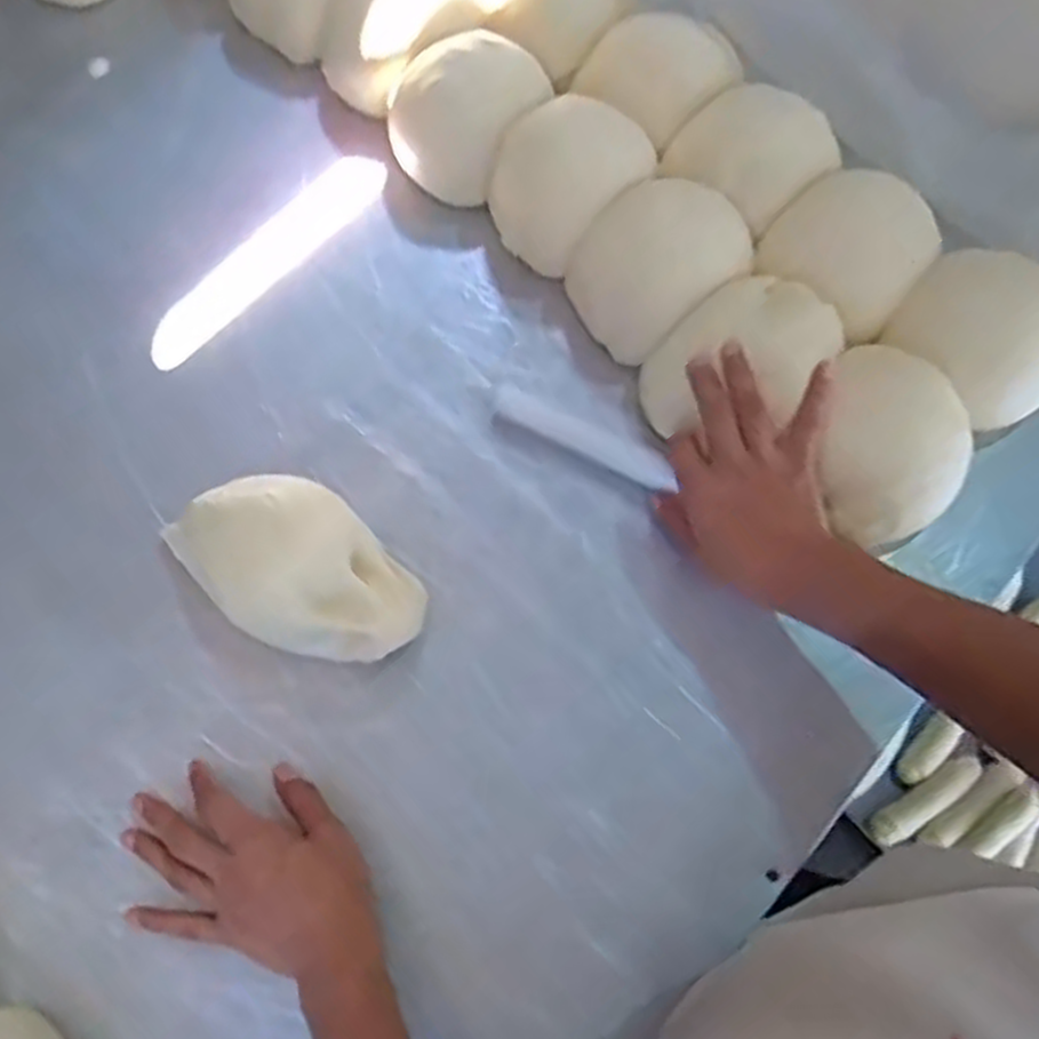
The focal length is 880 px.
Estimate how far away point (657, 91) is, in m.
0.614
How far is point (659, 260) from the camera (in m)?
0.576
